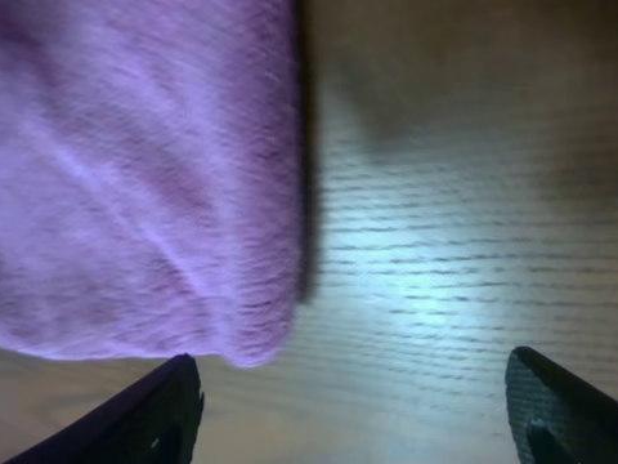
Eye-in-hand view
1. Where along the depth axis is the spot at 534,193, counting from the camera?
10.9 cm
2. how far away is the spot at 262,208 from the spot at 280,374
9.1 cm
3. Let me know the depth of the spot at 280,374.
18.9 cm
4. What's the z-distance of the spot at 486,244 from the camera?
12.1 cm
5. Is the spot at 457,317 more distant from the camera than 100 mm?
Yes
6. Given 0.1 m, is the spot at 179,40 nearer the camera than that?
No
